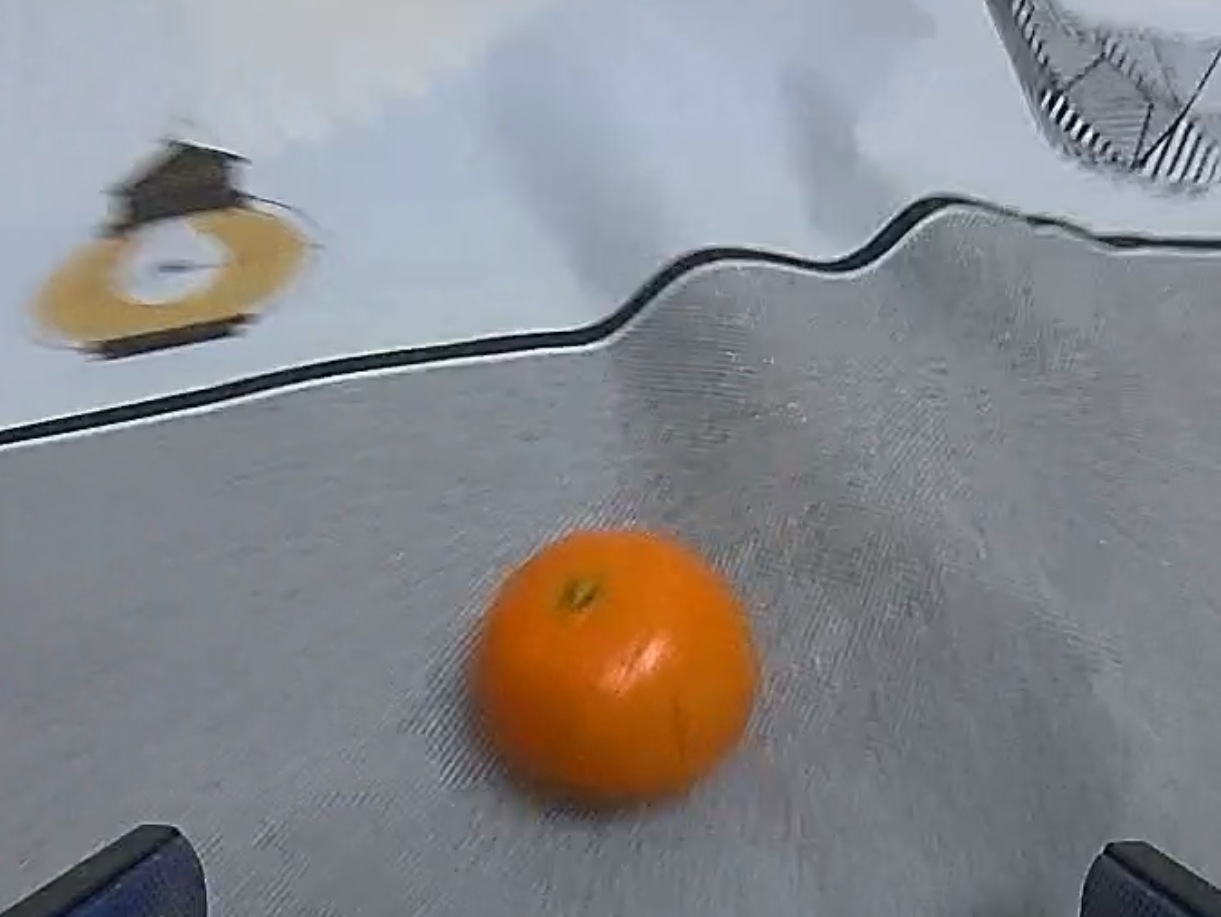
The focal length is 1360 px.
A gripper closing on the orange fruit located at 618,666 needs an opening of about 4.1 cm.
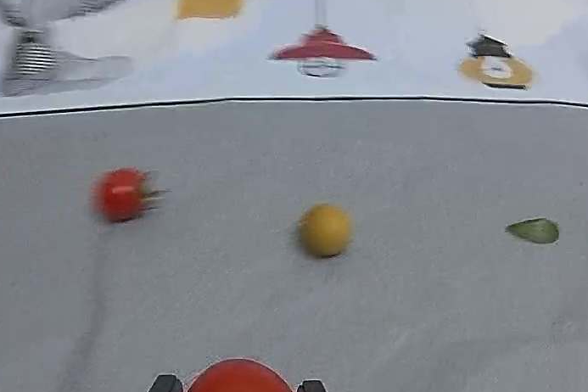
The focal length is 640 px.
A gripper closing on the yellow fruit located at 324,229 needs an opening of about 2.9 cm.
